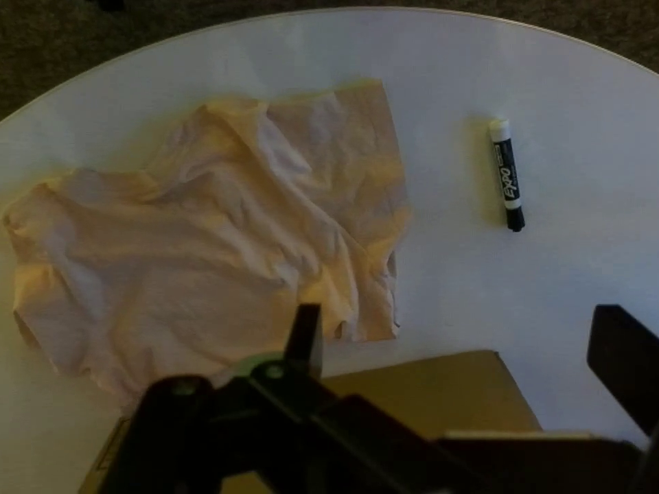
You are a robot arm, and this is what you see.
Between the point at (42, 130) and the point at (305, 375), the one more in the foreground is the point at (305, 375).
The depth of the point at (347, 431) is 8.8 centimetres.
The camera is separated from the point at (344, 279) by 55.3 centimetres.
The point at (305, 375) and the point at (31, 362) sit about 59.5 centimetres from each other.
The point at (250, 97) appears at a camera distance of 48.8 centimetres.
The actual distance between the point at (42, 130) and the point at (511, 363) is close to 57.1 centimetres.
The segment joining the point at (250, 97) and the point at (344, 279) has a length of 21.1 centimetres.
